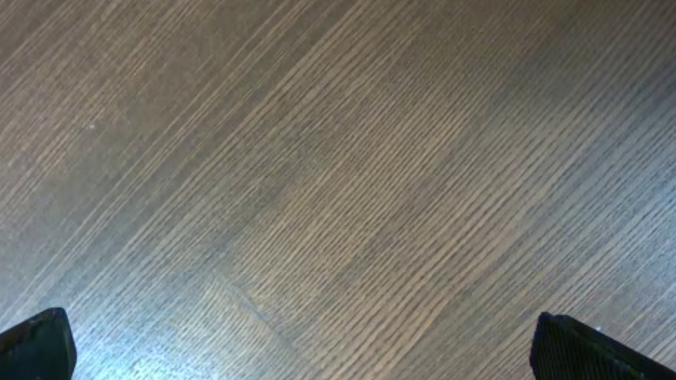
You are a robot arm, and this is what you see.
**Question:** How far from the camera would you say the point at [627, 24] is, in m?
**Answer:** Approx. 0.242 m.

**Question:** Along the viewing direction, how far away is the point at [641, 127], in m?
**Answer:** Approx. 0.243 m.

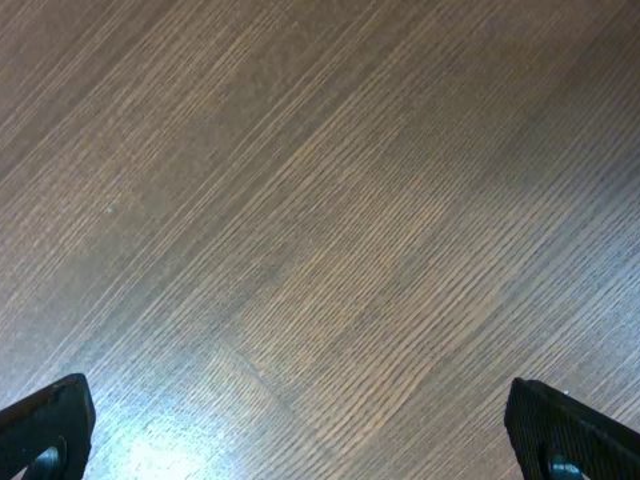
**Question:** How far from the camera would you say the point at [208, 452] is, in m?
**Answer:** Approx. 0.250 m.

**Question:** Along the viewing direction, how far away is the point at [583, 204], in m?
**Answer:** Approx. 0.241 m.

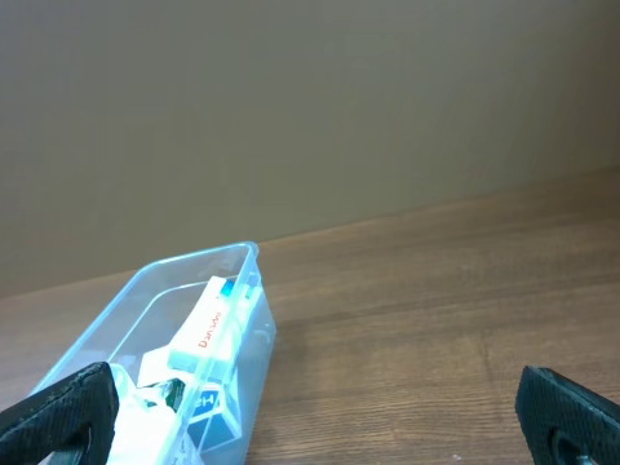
**Question:** How far from the camera would you say the point at [233, 150] is, in m?
**Answer:** Approx. 0.602 m.

**Question:** Along the viewing direction, how far away is the point at [124, 67], in m?
**Answer:** Approx. 0.562 m.

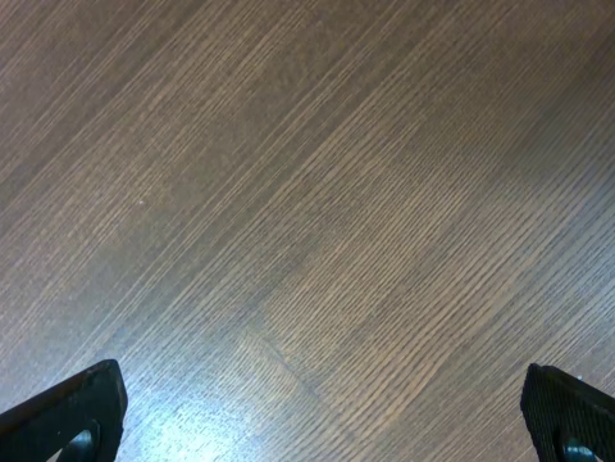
**Question:** How far from the camera would you say the point at [319, 235] is, in m?
**Answer:** Approx. 0.253 m.

**Question:** Along the viewing direction, how far away is the point at [98, 198], in m?
**Answer:** Approx. 0.279 m.

